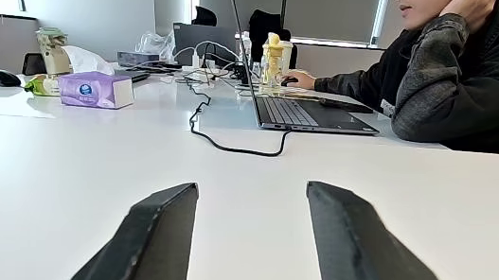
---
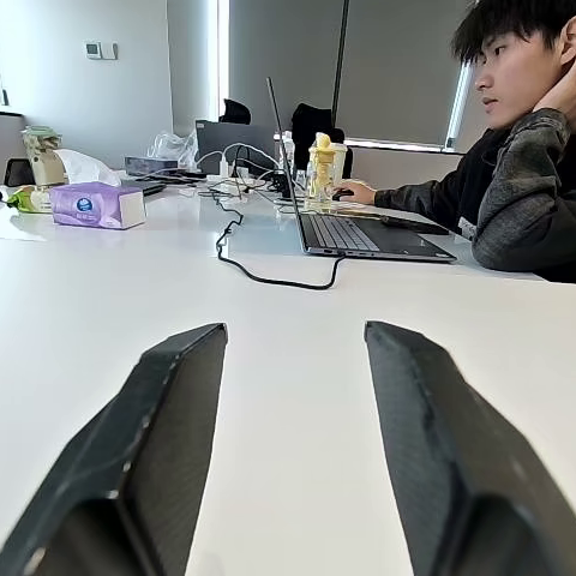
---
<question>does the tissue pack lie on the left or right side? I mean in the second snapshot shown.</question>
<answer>left</answer>
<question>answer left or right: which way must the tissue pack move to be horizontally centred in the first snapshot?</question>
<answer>right</answer>
